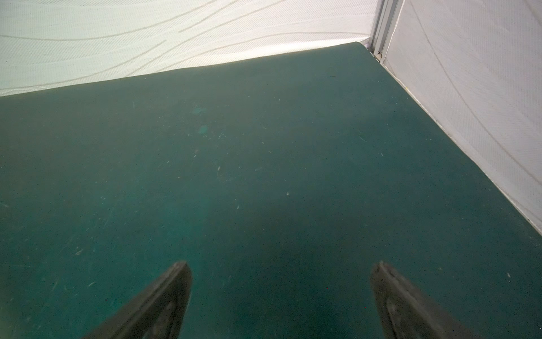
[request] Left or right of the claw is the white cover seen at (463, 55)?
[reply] right
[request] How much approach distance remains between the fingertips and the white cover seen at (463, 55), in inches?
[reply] 8.4 inches
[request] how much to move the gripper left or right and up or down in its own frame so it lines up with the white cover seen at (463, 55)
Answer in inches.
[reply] right 9.2 inches and up 3.8 inches
